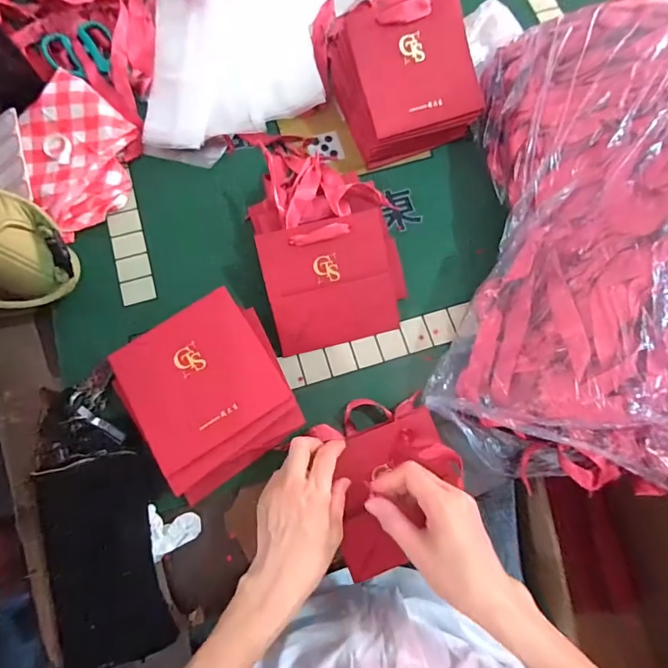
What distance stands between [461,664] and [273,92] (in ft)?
2.268

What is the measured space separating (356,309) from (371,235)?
85mm

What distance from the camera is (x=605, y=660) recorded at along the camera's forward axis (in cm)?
85.9

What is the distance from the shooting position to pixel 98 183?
51.0 centimetres

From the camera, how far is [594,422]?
0.404m

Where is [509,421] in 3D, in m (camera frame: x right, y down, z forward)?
(0.177, 0.088, 0.440)

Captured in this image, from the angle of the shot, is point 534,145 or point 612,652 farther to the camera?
point 612,652

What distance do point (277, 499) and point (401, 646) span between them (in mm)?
215

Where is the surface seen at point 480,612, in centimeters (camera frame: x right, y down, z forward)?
(11.0, 21.1, 33.3)

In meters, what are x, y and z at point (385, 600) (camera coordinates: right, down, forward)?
(0.057, 0.303, 0.497)

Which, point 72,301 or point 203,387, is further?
point 72,301

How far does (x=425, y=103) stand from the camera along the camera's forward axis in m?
0.496

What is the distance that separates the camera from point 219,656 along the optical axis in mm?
321

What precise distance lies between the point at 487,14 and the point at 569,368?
0.442 m

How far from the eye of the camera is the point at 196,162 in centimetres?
53.1

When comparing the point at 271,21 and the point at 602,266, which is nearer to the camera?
the point at 602,266

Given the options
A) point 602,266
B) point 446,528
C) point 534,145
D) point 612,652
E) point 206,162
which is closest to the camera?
point 446,528

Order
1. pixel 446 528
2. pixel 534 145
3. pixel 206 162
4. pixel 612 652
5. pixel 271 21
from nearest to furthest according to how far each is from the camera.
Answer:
pixel 446 528 → pixel 534 145 → pixel 206 162 → pixel 271 21 → pixel 612 652

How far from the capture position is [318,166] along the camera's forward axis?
0.485 m

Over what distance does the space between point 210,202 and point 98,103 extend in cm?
17.4

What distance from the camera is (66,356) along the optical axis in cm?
48.3

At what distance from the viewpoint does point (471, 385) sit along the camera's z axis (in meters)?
0.463

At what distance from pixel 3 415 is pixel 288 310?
33.7cm
